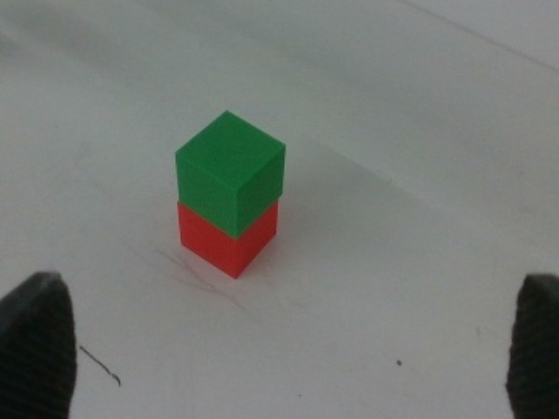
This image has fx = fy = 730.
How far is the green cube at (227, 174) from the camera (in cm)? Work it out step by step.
True size ≈ 6.9 cm
Edge pixels: (199, 215), (259, 130)
Apparent size = √((259 - 199)² + (215 - 130)²) = 104 px
Depth = focal length · true size / apparent size = 730 · 6.9 / 104 = 48.4 cm
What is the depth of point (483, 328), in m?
0.499
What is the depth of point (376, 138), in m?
0.611
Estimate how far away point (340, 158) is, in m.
0.595
